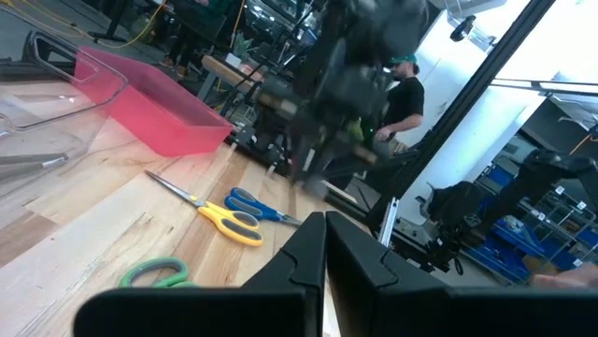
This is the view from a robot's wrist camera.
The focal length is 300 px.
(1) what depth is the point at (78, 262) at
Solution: 26.3 centimeters
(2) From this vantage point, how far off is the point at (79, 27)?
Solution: 352.0 centimeters
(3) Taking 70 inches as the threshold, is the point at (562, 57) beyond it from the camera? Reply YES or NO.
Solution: YES
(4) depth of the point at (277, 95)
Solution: 35.0 centimeters
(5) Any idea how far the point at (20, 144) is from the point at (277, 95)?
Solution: 30.2 centimeters
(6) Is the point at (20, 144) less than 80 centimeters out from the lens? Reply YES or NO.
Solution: YES
